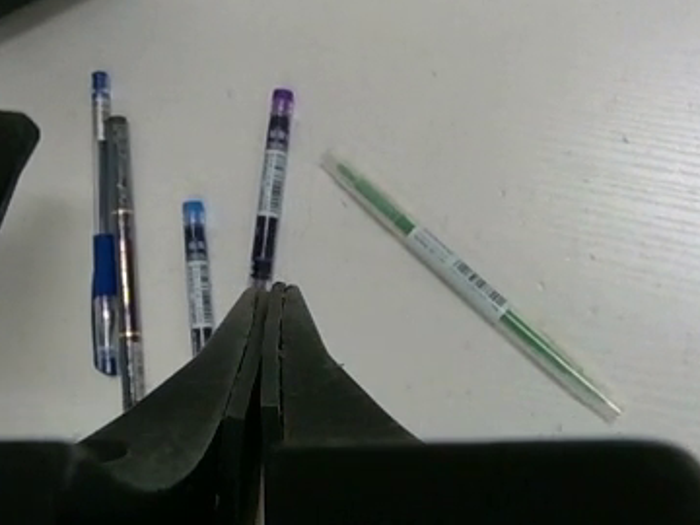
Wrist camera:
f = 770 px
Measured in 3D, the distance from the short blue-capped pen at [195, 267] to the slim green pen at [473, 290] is 4.9 in.
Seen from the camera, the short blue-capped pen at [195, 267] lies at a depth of 13.5 in.
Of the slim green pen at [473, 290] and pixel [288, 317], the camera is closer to pixel [288, 317].
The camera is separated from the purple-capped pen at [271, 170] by 13.2 in.
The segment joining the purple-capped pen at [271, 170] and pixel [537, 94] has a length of 4.6 in.
